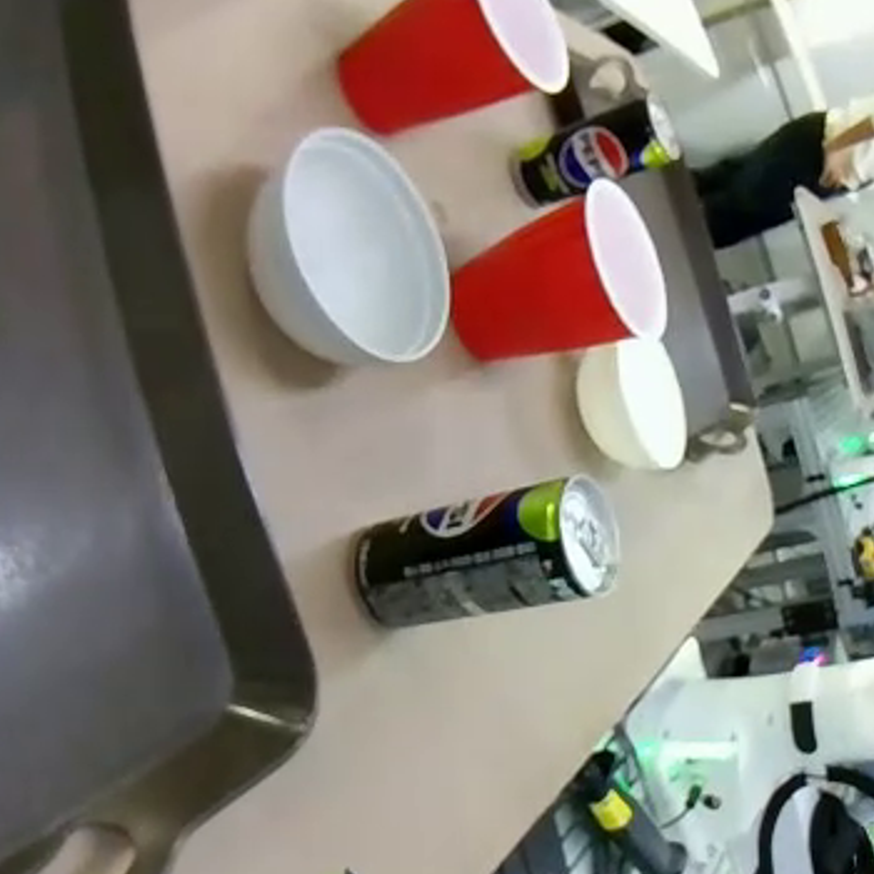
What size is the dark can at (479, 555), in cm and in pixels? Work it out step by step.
True span ≈ 12.8 cm
Endpoints: (355, 578), (615, 531)
Span in the image = sqrt((615 - 355)^2 + (578 - 531)^2) = 264 px
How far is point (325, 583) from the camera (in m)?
0.418
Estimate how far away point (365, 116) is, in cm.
50.0
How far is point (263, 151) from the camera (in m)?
0.431
